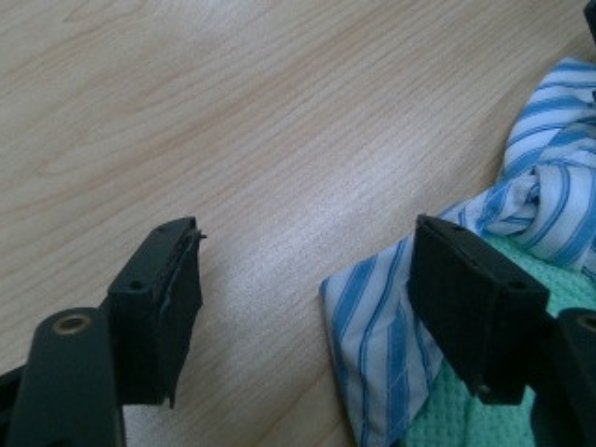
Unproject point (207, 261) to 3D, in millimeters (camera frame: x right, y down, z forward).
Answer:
(-26, 11, 116)

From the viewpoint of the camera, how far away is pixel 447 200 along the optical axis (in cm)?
12.8

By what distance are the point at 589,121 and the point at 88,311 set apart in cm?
13.8

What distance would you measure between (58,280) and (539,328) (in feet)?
0.378

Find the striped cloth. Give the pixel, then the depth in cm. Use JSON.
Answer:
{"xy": [559, 196], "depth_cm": 10.4}

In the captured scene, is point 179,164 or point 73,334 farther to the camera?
point 179,164

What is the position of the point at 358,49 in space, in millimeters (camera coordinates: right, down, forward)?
(21, -62, 145)

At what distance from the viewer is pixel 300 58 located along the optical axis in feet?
0.467

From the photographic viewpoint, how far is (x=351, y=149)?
0.132 meters

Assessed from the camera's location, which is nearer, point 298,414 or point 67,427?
point 67,427

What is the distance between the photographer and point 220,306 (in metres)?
0.112

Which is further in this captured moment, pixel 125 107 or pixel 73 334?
pixel 125 107

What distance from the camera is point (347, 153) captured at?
131 millimetres

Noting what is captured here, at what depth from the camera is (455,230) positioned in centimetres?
8.7

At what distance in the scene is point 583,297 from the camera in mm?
97

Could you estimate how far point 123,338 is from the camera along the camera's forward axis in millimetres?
65

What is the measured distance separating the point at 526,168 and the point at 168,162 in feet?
0.326

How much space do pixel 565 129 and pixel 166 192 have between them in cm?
11.4
